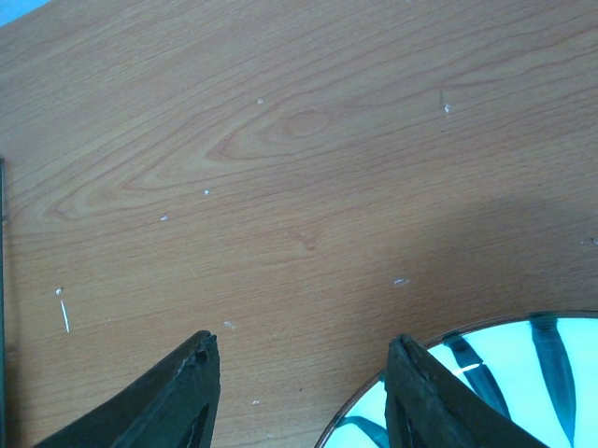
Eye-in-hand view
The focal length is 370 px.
[request] Is distance camera to the point at (112, 105) smaller than 16 cm? Answer yes or no.
[reply] no
[request] Estimate the distance that separates the point at (194, 45) and the point at (264, 57). [centimeters] Roughly is fine.
[reply] 6 cm
[request] What's the distance between the point at (572, 331) and the point at (148, 91) (centimeters)? Roughly is fine.
[reply] 28 cm
[request] Report the depth value at the point at (113, 331). [centimeters] Roughly is fine.
[reply] 24 cm
[request] What's the distance between the point at (112, 105) and the point at (113, 331) (centimeters)? Roughly is fine.
[reply] 17 cm
[request] Work out how far the point at (148, 91) is from the camera's viewpoint. [centimeters] Roughly is fine.
[reply] 27 cm
